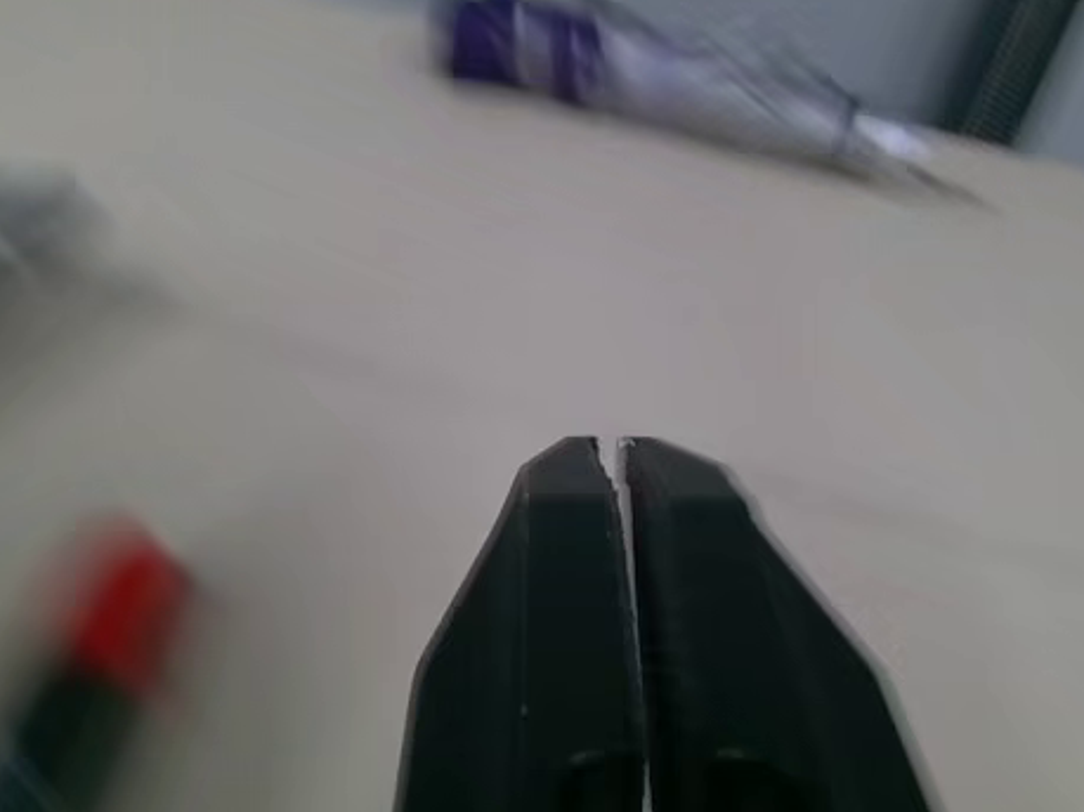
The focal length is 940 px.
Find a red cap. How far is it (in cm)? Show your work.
Location: (133, 593)
Endpoints: (78, 592), (176, 621)
Size in pixels = √((176 − 78)² + (621 − 592)²) = 102 px
Physical size ≈ 1.6 cm
Depth = focal length × physical size / size in pixels = 940 × 1.6 / 102 = 14.7 cm
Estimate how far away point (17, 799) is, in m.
0.121
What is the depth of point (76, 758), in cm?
12.7
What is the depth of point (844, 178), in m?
0.455
